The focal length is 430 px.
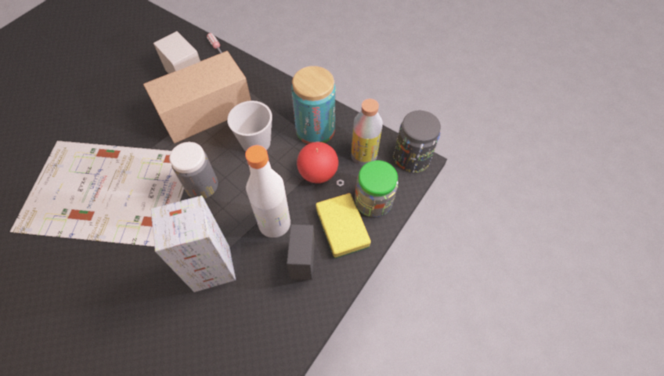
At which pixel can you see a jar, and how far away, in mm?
(193, 170), 748 mm

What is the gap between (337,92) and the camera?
2106 mm

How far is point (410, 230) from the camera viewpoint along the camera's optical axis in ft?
5.691

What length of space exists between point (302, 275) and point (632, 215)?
166.7 centimetres

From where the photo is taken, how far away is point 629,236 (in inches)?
67.95

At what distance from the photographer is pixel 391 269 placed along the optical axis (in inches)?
65.09

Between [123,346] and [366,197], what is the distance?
18.69 inches

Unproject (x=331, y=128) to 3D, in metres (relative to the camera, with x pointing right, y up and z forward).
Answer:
(-0.001, 0.123, 0.872)

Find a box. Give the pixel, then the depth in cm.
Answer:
(192, 244), 58.9 cm

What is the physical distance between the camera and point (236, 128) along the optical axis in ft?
2.827

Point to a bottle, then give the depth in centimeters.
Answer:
(366, 133), 78.1 centimeters

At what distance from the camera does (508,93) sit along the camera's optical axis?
2.107 m

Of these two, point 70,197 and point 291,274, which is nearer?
point 291,274

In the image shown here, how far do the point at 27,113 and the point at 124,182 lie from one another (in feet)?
1.022

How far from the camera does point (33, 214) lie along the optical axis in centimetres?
81.5

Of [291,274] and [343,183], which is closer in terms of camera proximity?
[291,274]

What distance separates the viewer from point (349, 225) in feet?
2.557

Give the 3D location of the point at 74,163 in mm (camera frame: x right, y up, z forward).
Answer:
(-528, 51, 873)

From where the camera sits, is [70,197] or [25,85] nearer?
[70,197]

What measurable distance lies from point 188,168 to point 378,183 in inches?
13.09
